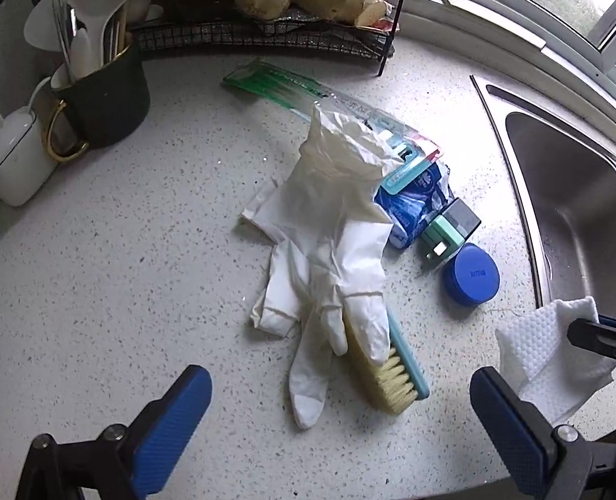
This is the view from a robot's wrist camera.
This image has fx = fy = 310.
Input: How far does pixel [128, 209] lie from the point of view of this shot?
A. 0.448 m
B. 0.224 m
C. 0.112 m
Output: B. 0.224 m
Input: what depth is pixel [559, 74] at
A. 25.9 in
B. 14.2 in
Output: B. 14.2 in
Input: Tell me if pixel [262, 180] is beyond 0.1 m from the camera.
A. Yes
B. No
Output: A. Yes
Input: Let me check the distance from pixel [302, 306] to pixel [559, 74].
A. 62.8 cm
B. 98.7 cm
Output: A. 62.8 cm
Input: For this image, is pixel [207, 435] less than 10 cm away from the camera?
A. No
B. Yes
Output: A. No
